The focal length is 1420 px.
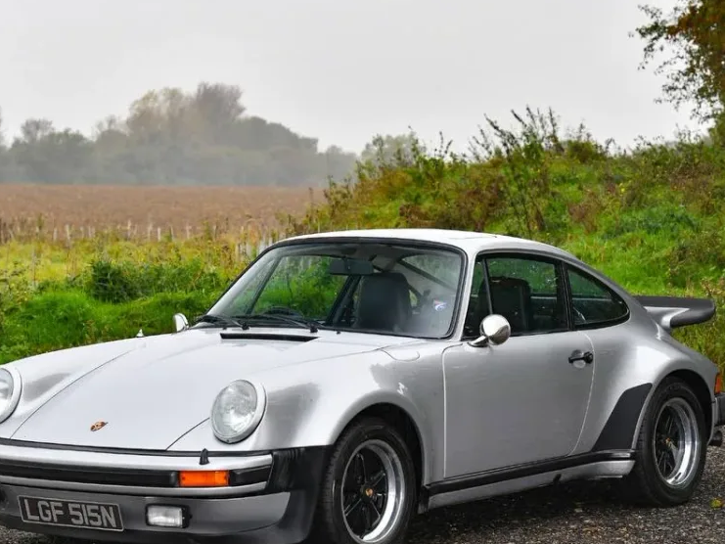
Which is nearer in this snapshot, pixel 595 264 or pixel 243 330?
pixel 243 330

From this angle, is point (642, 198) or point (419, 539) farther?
point (642, 198)

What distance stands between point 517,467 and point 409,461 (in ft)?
2.99

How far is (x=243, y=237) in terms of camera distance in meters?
21.7

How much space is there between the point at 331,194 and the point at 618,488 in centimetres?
1752

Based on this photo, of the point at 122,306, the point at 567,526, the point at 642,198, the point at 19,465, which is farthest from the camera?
the point at 642,198

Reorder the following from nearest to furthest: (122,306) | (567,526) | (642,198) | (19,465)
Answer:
1. (19,465)
2. (567,526)
3. (122,306)
4. (642,198)

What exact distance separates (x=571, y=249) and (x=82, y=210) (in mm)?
49305

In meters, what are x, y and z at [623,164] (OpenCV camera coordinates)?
(4.49, -1.84, 24.66)

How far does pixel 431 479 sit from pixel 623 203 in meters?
15.5

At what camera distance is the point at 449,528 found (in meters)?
7.36

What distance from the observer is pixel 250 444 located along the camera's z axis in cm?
589

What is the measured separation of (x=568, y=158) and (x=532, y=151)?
1.61 meters

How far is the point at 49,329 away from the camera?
15221mm

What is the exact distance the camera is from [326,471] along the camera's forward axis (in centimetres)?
603

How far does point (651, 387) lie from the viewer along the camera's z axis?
7812 millimetres

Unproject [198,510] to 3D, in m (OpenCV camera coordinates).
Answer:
(-0.68, 0.98, 5.84)

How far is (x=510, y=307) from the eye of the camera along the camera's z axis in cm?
738

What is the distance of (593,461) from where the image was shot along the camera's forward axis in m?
7.64

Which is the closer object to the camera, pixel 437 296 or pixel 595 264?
pixel 437 296

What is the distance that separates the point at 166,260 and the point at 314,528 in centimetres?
1286

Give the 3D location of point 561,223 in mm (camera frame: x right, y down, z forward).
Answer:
(2936, -715, 21168)

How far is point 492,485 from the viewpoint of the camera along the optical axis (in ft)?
23.0
